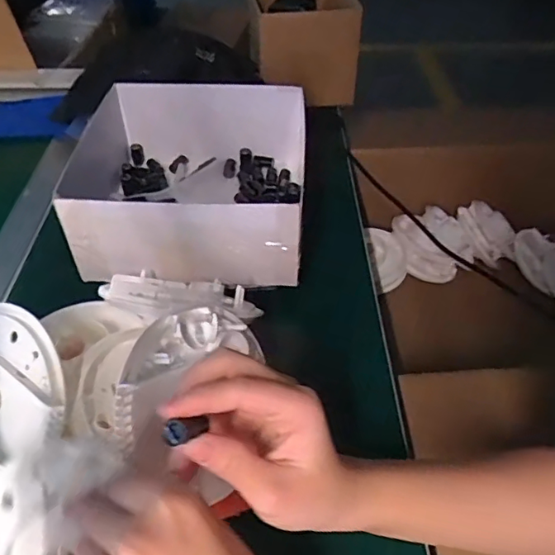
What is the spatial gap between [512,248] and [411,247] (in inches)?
6.86

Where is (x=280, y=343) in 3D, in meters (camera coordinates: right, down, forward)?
(0.003, 0.062, 0.497)

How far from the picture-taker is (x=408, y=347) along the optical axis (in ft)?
2.927

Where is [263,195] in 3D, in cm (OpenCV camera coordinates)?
(-1.5, -8.5, 55.2)

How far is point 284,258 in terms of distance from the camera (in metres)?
0.455

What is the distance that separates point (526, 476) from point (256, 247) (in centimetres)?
25.5

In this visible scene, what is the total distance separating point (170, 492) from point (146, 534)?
20mm

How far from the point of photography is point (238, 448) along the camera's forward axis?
0.245 metres

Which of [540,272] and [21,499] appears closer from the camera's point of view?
[21,499]

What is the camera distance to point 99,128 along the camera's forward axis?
561mm

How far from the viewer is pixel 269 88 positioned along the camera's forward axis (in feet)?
1.814

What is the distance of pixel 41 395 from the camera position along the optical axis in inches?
12.86

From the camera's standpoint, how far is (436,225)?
882 mm

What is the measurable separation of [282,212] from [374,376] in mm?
185

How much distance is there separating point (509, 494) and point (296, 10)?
0.611 meters

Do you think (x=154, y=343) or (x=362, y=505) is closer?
(x=362, y=505)

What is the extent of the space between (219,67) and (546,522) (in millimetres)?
600

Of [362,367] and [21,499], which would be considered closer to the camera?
[21,499]

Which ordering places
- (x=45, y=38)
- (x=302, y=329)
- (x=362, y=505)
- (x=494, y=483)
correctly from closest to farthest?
(x=362, y=505), (x=494, y=483), (x=302, y=329), (x=45, y=38)

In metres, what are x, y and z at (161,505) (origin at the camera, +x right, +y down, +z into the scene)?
(-0.048, 0.094, 0.219)

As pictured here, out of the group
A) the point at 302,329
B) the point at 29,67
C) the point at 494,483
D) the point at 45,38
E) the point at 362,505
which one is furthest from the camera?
the point at 45,38

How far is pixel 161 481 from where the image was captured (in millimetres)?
233

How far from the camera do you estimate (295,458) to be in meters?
0.256
